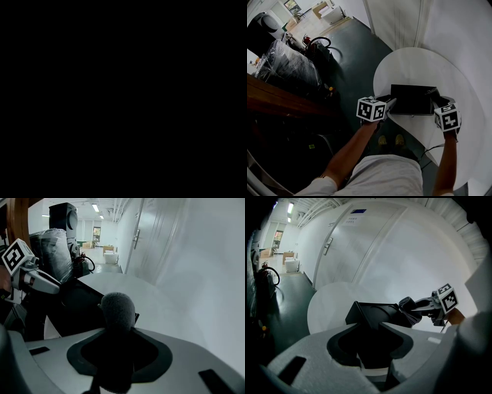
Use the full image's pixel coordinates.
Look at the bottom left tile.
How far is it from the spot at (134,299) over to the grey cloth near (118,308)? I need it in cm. ~23.4 centimeters
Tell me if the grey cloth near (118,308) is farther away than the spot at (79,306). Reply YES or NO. NO
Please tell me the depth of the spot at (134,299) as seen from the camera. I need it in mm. ~317 millimeters
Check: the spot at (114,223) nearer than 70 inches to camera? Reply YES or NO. NO
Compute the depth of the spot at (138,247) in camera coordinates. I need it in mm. ~1010 millimeters
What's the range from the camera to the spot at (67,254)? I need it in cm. ~100.8 centimeters
